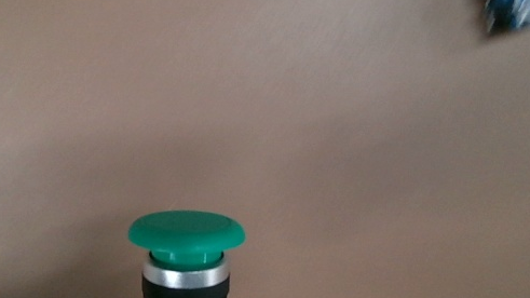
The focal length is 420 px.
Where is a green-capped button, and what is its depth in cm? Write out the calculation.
Pixel: (187, 240)
Edges: (132, 240), (243, 240)
Apparent span = 243 - 132 = 111 px
True span ≈ 3.5 cm
Depth = focal length · true span / apparent span = 420 · 3.5 / 111 = 13.2 cm
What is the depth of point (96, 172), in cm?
27.8
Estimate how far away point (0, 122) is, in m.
0.27
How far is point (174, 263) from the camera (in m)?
0.13
